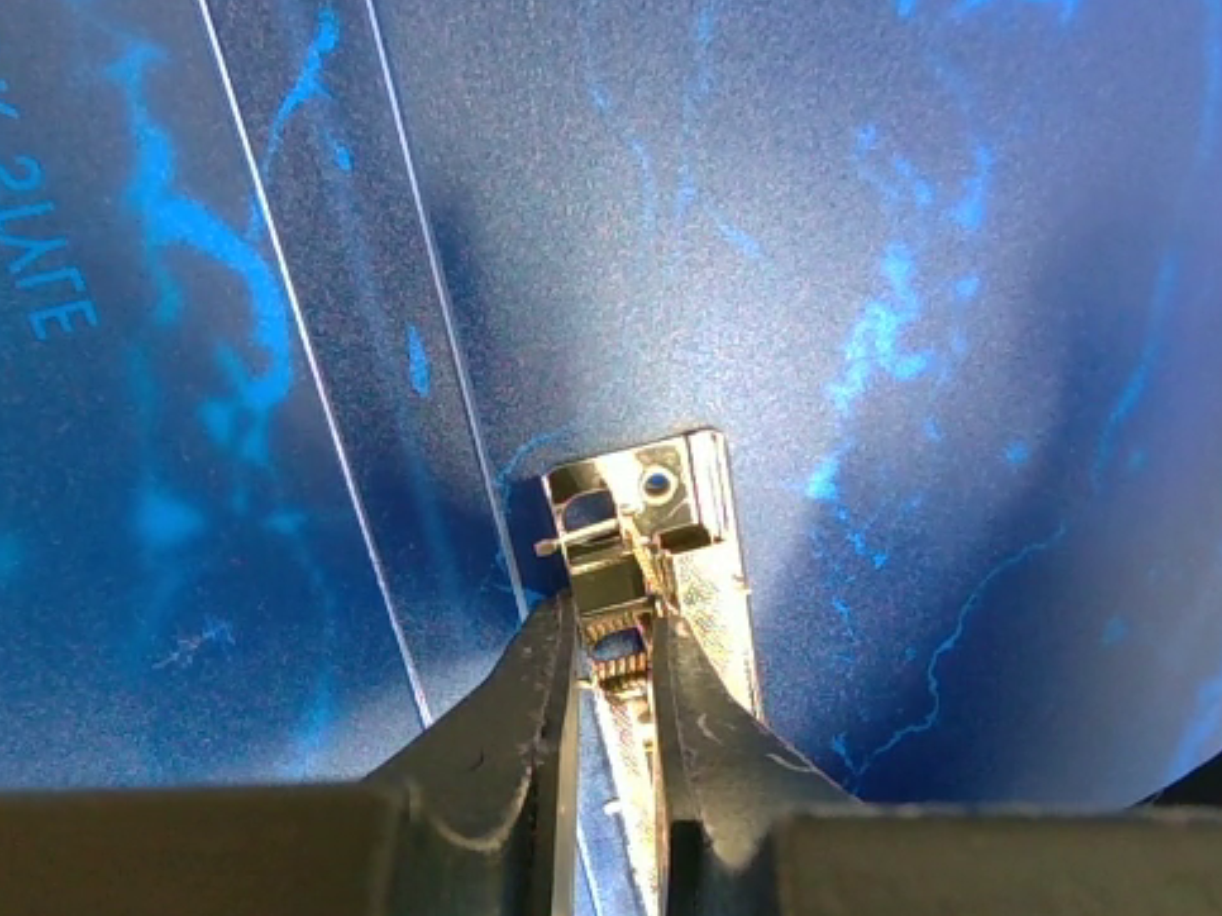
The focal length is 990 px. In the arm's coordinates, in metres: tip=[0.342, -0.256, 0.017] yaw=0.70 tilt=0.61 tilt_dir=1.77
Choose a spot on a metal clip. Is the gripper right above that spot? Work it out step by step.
Metal clip: at (646, 530)
Where the gripper would land: (620, 635)
Gap right in the image ≈ 0.005 m
Gap up in the image ≈ 0.015 m
Image right, in the arm's axes = (cos(yaw), sin(yaw)) = (cos(0.70), sin(0.70)) = (0.765, 0.644)
Image up, in the arm's axes = (-sin(yaw), cos(yaw)) = (-0.644, 0.765)
Move = gap right × image right + gap up × image up = 0.005 × (0.765, 0.644) + 0.015 × (-0.644, 0.765) = (-0.006, 0.015) m
New position = tip + move = (0.342, -0.256) + (-0.006, 0.015) = (0.336, -0.241) m
Length of the move = √((-0.006)² + 0.015²) = 0.016 m
Lined up (within 0.02 m)? 0.016 < 0.02, so yes
